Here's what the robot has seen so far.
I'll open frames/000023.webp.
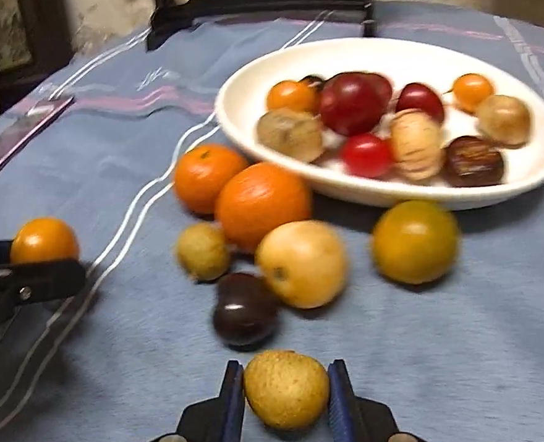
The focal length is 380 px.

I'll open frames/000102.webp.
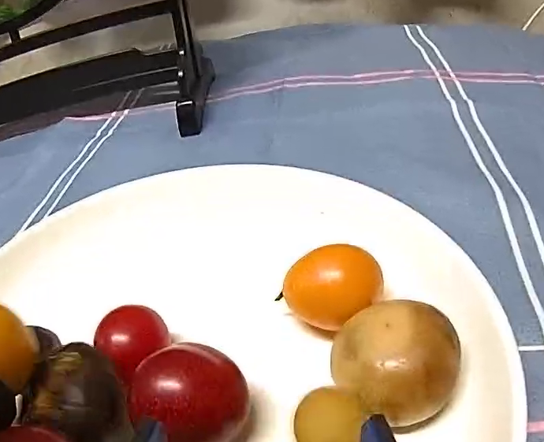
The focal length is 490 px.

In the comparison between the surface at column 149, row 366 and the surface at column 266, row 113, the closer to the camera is the surface at column 149, row 366.
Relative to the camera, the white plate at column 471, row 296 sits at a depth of 6.5 in.
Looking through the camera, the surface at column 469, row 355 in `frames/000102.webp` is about 6.0 in away.
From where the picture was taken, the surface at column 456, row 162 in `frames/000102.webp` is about 11.1 in away.
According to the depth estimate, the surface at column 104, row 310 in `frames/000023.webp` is 7.1 in from the camera.
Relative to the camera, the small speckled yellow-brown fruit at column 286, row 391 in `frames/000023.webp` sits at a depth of 4.0 in.
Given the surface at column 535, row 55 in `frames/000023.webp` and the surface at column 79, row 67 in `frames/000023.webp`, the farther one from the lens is the surface at column 79, row 67 in `frames/000023.webp`.
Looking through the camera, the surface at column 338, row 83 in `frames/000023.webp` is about 8.4 in away.
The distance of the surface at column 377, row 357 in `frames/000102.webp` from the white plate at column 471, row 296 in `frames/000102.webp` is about 1.8 in.
